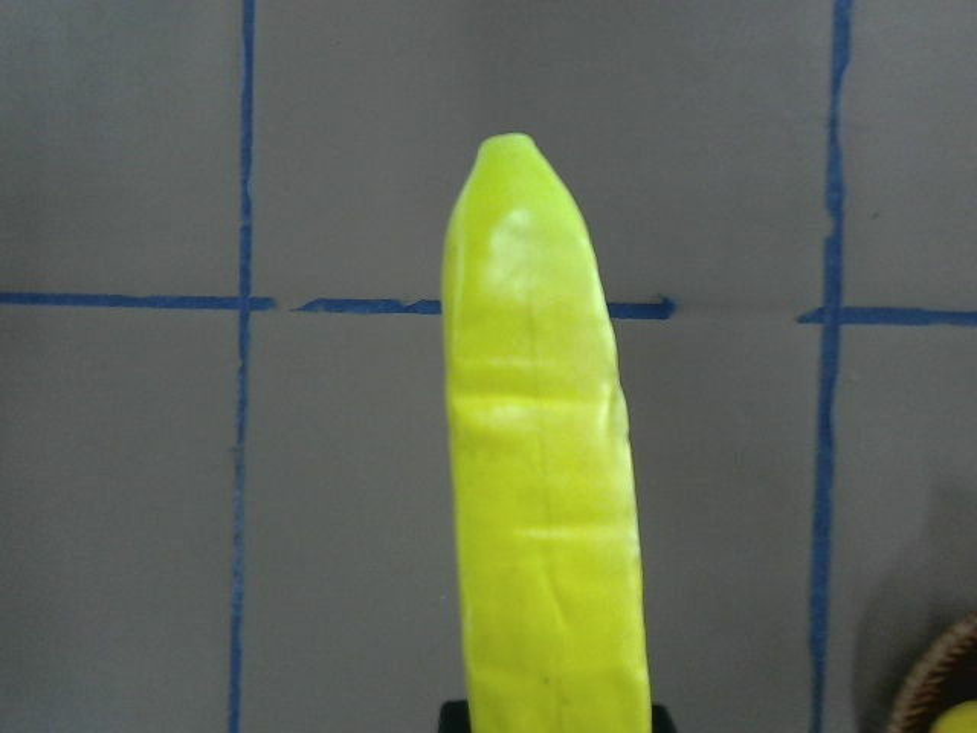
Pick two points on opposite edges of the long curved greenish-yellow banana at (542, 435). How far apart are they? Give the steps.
Actual size ≈ 3.1 cm
Endpoints: (451, 442), (626, 430)
Size in pixels = √((626 − 451)² + (442 − 430)²) = 175 px
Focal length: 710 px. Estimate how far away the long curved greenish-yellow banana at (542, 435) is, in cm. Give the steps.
Distance from the camera = focal length × actual size / size in pixels = 710 × 3.1 / 175 = 12.6 cm
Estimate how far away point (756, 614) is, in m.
0.420
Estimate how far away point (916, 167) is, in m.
0.393
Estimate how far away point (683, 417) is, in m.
0.432
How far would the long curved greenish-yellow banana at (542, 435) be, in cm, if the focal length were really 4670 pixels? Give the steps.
Distance from the camera = focal length × actual size / size in pixels = 4670 × 3.1 / 175 = 82.7 cm
